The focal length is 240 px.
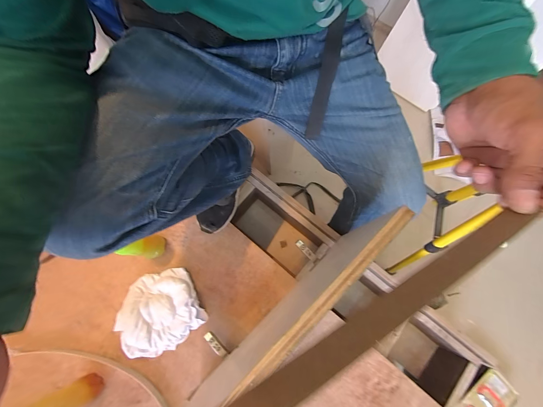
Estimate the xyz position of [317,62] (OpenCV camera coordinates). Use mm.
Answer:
(72, -219, 372)

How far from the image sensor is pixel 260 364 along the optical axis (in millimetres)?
282

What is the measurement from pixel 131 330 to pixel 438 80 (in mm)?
725

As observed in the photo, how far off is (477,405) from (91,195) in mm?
945

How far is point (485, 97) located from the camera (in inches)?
8.64

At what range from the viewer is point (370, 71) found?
389 mm

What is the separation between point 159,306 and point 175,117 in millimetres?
471

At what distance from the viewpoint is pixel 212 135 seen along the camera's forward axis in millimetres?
330

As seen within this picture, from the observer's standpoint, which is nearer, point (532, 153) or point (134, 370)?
point (532, 153)

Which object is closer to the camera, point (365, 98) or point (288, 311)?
point (365, 98)

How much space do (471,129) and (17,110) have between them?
41.0cm

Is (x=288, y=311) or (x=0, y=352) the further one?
(x=288, y=311)

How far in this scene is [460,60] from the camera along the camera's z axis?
0.773 ft

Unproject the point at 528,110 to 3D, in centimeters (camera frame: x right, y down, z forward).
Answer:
(21.2, -7.6, 19.7)

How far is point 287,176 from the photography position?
40.97 inches

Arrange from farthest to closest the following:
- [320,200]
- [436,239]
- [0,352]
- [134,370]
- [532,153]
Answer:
[320,200]
[436,239]
[134,370]
[532,153]
[0,352]

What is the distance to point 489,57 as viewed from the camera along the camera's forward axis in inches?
8.63

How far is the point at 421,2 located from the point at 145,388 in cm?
84.8

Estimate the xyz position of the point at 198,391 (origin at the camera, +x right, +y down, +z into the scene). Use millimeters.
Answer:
(-166, 426, 544)

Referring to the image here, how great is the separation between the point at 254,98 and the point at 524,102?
0.292 metres

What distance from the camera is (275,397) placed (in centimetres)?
13.4

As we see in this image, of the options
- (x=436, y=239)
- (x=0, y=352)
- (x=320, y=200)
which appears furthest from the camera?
(x=320, y=200)

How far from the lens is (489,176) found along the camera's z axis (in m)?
0.235
